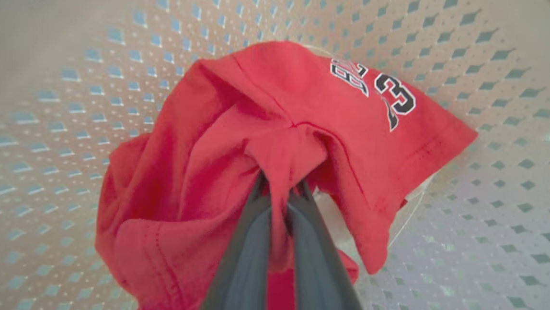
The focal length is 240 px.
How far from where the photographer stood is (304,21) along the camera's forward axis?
0.167 metres

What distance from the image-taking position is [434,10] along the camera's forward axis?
0.121 meters

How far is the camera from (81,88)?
0.314 feet

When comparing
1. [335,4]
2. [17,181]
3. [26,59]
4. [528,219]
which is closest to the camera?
[26,59]

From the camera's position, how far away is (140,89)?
0.121 m

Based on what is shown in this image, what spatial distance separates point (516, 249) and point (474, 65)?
100 millimetres

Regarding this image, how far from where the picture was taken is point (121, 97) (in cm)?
11.6

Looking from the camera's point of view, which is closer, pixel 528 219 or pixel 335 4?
pixel 528 219

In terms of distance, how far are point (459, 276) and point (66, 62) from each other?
0.216m

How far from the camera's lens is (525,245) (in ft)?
0.370

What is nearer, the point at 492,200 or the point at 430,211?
the point at 492,200

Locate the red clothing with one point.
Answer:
[302,108]

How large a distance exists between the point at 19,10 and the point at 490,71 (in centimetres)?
20.0

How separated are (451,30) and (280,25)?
103 mm

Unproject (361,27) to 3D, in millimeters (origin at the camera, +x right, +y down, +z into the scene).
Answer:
(59, -86, 156)

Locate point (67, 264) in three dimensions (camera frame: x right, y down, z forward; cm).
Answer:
(-11.9, 6.3, 12.8)

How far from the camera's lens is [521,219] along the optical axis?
120mm

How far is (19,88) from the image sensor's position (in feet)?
0.249
